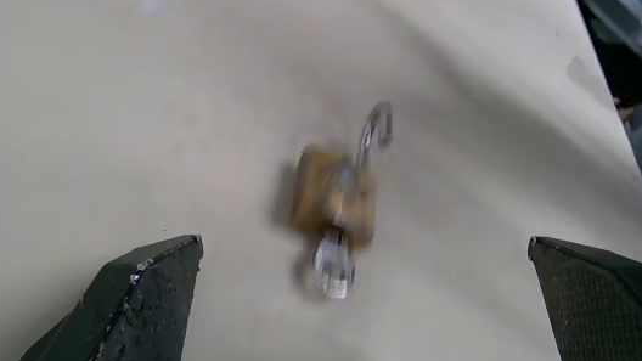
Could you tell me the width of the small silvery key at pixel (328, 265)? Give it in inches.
0.4 in
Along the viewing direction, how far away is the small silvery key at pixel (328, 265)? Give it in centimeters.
11.5 cm
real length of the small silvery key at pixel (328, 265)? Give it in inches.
0.7 in
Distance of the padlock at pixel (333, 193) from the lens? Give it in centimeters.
12.0 cm
